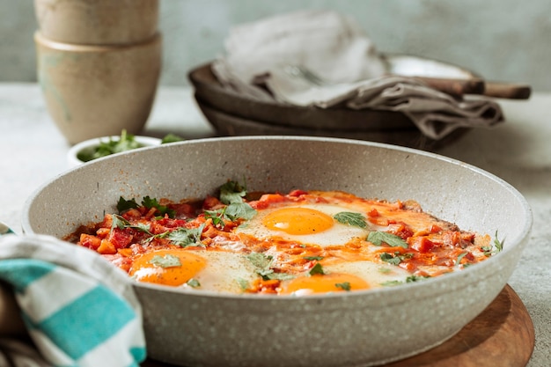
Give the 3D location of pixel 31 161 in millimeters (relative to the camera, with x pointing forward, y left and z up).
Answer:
(3664, 1165, 105)

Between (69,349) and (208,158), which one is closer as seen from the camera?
(69,349)

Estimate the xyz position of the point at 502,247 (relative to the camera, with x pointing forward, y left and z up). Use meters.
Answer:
(2.04, -0.60, -0.17)

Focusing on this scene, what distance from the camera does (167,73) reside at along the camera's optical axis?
209 inches

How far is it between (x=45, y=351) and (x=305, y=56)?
2.97 m

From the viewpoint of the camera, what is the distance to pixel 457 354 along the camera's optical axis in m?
1.69

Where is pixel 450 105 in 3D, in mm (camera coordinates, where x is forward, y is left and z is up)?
(3379, -768, 345)

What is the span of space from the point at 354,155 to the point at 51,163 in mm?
1748

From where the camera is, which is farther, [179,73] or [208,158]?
[179,73]

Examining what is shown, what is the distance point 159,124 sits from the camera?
13.9 ft

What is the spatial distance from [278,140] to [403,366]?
3.51ft

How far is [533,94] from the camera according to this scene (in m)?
5.03

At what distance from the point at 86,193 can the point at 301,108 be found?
4.37ft

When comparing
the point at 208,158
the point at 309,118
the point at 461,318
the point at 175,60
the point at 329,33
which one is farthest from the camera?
the point at 175,60

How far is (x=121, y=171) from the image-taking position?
231cm

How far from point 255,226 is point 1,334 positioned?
3.02 ft

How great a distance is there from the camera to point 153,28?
371 centimetres

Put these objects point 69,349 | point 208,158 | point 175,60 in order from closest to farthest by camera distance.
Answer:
point 69,349 → point 208,158 → point 175,60

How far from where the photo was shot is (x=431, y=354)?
169 centimetres

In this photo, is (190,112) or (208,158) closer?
(208,158)

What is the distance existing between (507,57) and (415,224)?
3166mm

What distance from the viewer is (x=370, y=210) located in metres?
2.36

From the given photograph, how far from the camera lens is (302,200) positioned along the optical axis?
246cm
